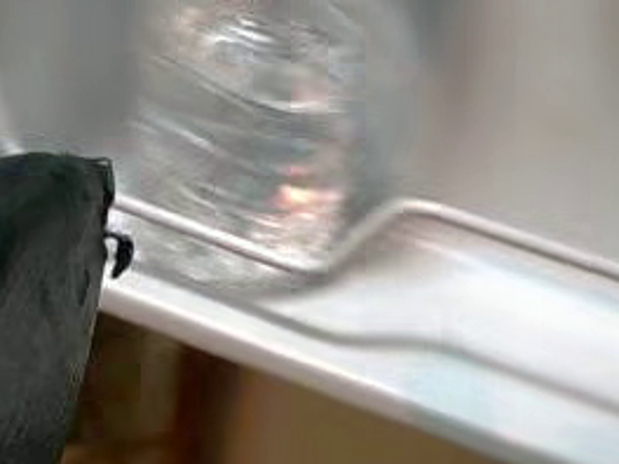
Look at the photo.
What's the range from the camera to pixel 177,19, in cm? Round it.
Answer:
It's about 25 centimeters away.
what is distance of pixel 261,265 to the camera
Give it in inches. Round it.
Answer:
10 inches, roughly.
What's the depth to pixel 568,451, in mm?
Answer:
208 millimeters.
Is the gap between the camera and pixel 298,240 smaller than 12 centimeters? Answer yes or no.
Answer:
No
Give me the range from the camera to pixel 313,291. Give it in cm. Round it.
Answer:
Around 25 centimeters.
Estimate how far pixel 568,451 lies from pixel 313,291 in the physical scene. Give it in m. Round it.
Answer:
It's about 0.07 meters.
